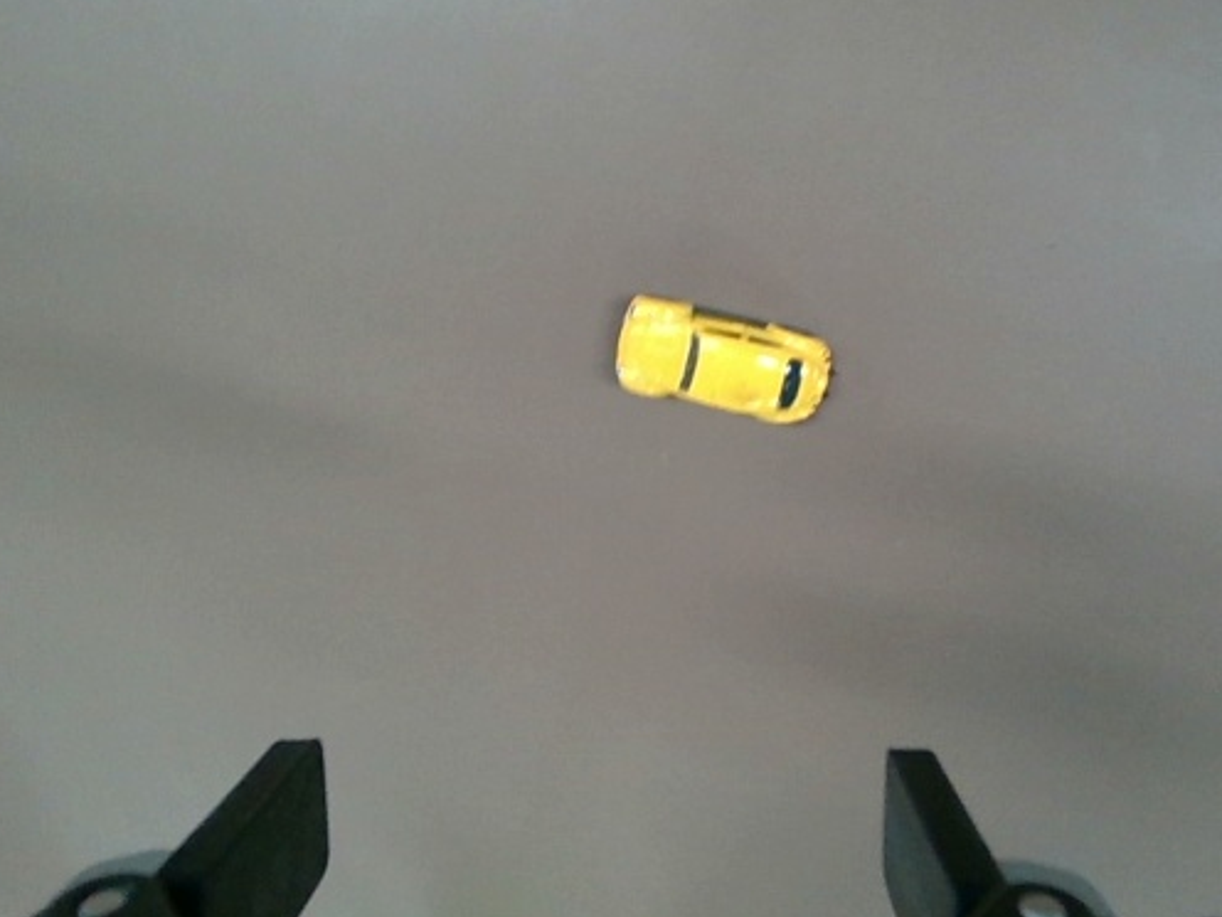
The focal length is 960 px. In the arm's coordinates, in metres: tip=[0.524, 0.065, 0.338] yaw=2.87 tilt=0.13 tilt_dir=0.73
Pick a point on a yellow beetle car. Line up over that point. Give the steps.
Yellow beetle car: at (723, 361)
Going straight down, the gripper lands at: (692, 400)
Error right in the image ≈ 0.015 m
Error up in the image ≈ 0.020 m
Image right, in the arm's axes = (cos(yaw), sin(yaw)) = (cos(2.87), sin(2.87)) = (-0.963, 0.268)
Image up, in the arm's axes = (-sin(yaw), cos(yaw)) = (-0.268, -0.963)
Move = error right * image right + error up * image up = 0.015 * (-0.963, 0.268) + 0.020 * (-0.268, -0.963) = (-0.020, -0.015) m
Target = tip + move = (0.524, 0.065) + (-0.020, -0.015) = (0.504, 0.050) m
Distance to move = sqrt((-0.020)^2 + (-0.015)^2) = 0.025 m
Already lined up (within 0.02 m)? 0.025 >= 0.02, so no
